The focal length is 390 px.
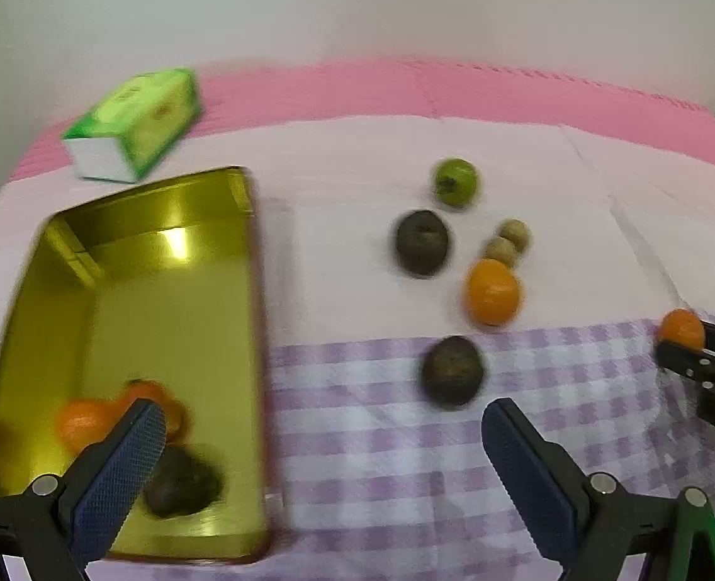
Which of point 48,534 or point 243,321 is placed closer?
point 48,534

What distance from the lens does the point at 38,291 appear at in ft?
0.690

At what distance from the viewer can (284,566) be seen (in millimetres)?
153

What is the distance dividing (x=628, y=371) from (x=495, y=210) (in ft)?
0.519

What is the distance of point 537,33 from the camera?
1.331 ft

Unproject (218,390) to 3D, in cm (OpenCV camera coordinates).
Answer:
(-7.9, 5.8, 20.7)

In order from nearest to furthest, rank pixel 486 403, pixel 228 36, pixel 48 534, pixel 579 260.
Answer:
pixel 48 534 < pixel 486 403 < pixel 579 260 < pixel 228 36

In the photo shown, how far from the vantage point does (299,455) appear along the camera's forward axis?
0.188 meters

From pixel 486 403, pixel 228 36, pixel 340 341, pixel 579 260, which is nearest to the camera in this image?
pixel 486 403

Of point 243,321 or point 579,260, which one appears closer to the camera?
point 243,321

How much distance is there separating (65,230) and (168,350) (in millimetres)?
142

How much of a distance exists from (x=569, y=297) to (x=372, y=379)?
0.150 metres

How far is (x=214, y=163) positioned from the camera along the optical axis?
0.330 m

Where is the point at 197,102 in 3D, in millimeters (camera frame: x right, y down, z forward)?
(-174, -211, 370)

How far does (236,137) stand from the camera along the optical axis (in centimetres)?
35.3

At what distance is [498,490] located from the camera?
0.574 ft

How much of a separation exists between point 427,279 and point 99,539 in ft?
0.744

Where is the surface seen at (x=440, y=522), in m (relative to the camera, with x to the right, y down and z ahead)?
(0.044, 0.115, 0.166)

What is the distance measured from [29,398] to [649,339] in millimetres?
430

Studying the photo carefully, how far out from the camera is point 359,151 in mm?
331

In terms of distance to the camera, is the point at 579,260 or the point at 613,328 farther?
the point at 579,260

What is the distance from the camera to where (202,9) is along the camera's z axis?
35.5 cm

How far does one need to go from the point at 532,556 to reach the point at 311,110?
0.421 metres
